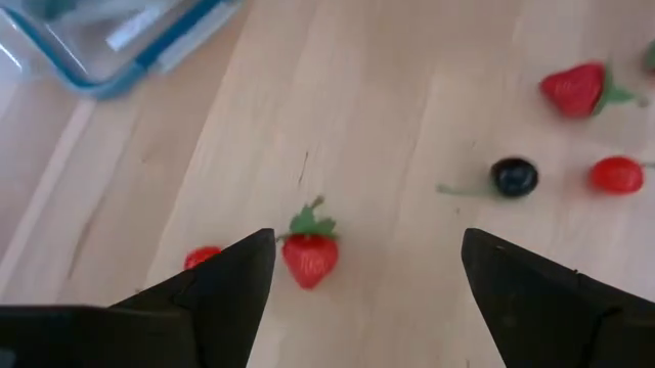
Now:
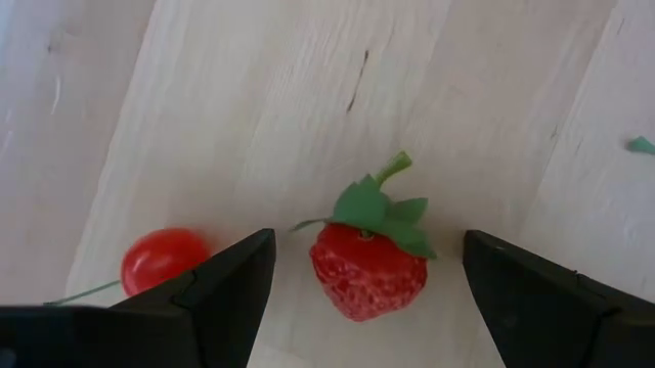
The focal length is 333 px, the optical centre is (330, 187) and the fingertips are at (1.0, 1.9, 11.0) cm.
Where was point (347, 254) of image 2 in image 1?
[299, 247]
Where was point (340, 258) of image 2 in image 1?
[295, 250]
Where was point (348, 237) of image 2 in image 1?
[299, 239]
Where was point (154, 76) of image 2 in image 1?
[198, 170]
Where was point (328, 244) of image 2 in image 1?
[289, 244]
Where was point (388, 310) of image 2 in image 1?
[322, 277]
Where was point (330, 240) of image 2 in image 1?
[290, 242]
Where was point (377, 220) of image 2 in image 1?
[312, 227]
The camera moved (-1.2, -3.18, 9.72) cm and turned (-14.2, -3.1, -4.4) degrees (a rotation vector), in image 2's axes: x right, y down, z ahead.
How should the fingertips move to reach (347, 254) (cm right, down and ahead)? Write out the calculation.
In image 1: (299, 247)
Lens distortion: small
Without the rotation = (299, 247) rotated by (14.2, 3.1, 4.4) degrees = (316, 162)
Disparity in y = 162 - 254 = -92 px
Pixels from centre = 162 - 187 = -25 px
Depth = (focal length · move down - pixels from centre · move ahead) / disparity = (333 · (-3.18) - (-25) · 9.72) / (-92) = (-1058.94 - (-243)) / (-92) = -815.94 / (-92) = 8.9 cm
Right of the camera = (x - centre x) · depth / focal length = (347 - 330) · 8.9 / 333 = 0.5 cm
Down from the camera = (y - centre y) · depth / focal length = (254 - 187) · 8.9 / 333 = 1.8 cm
Offset = (right, down, depth) - fingertips = (0.5, 1.8, 8.9) - (1.0, 1.9, 11.0) = (-0.5, -0.1, -2.1) cm
Is that point where the fingertips would close? yes
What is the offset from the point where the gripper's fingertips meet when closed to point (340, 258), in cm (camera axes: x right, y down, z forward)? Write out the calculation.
In image 1: (295, 250)
Lens distortion: small
Without the rotation = (295, 250) rotated by (14.2, 3.1, 4.4) degrees = (312, 165)
Disparity in y = 165 - 258 = -93 px
Pixels from centre = 165 - 187 = -22 px
Depth = (focal length · move down - pixels from centre · move ahead) / disparity = (333 · (-3.18) - (-22) · 9.72) / (-93) = (-1058.94 - (-213.84)) / (-93) = -845.1 / (-93) = 9.1 cm
Right of the camera = (x - centre x) · depth / focal length = (340 - 330) · 9.1 / 333 = 0.3 cm
Down from the camera = (y - centre y) · depth / focal length = (258 - 187) · 9.1 / 333 = 1.9 cm
Offset = (right, down, depth) - fingertips = (0.3, 1.9, 9.1) - (1.0, 1.9, 11.0) = (-0.7, 0.0, -1.9) cm
Is that point where the fingertips would close? yes
